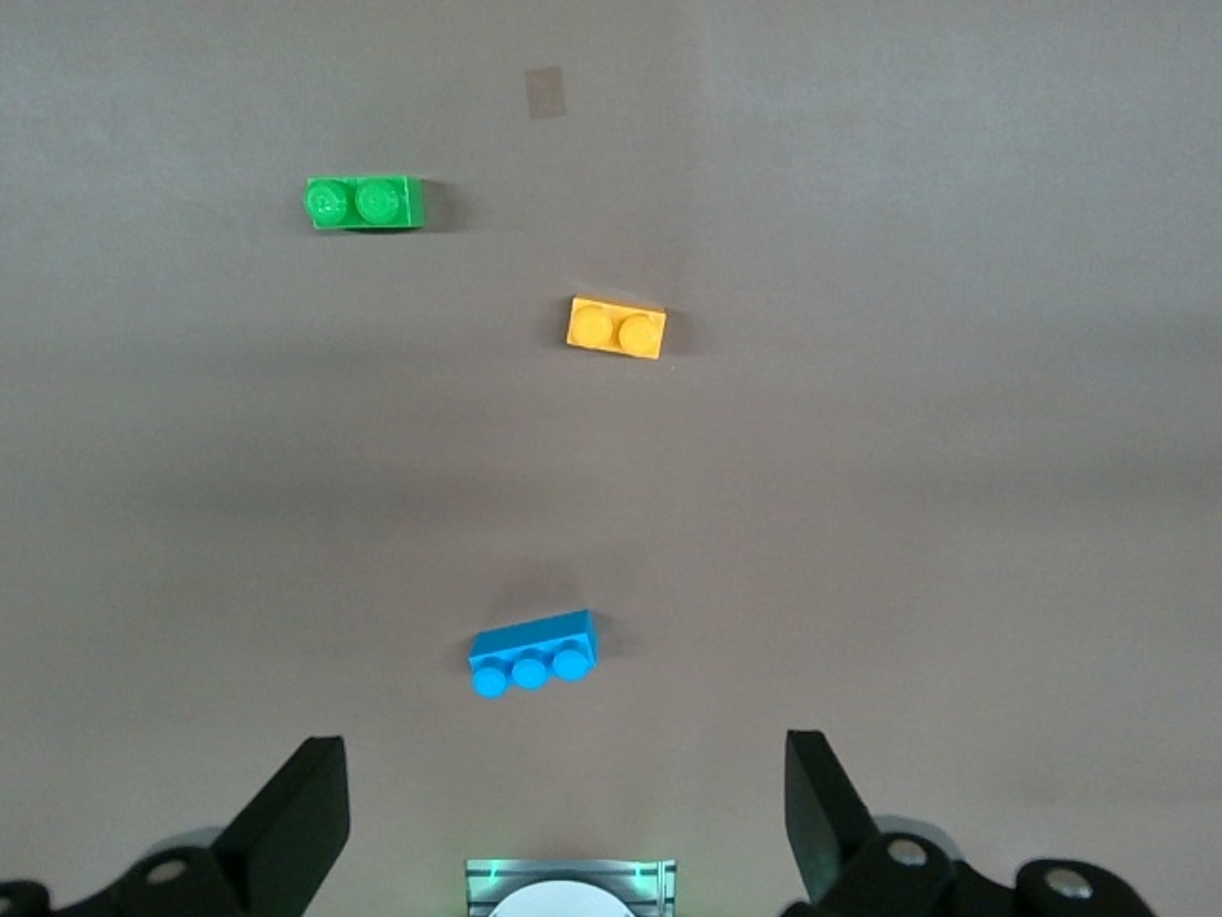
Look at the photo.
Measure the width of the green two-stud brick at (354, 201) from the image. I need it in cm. 3.1 centimetres
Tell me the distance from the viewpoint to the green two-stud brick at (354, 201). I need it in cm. 45.8 centimetres
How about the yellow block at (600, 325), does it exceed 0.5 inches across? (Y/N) Y
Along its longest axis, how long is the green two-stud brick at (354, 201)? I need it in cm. 7.1 centimetres
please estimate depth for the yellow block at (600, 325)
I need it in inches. 19.1 inches
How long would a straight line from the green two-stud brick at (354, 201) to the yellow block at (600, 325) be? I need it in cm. 17.1 centimetres
